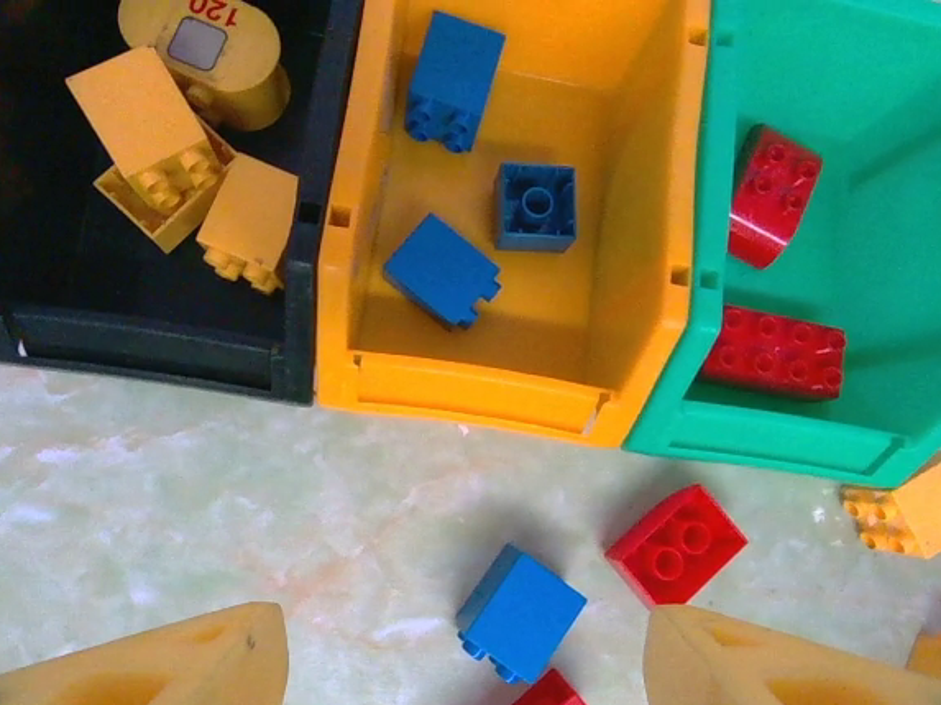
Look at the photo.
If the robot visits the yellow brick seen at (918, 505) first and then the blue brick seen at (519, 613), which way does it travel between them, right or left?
left
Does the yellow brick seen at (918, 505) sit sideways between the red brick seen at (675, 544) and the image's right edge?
yes
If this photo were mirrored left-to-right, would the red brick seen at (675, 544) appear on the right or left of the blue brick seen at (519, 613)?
left
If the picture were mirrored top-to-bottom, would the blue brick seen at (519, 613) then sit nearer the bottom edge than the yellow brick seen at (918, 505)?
no
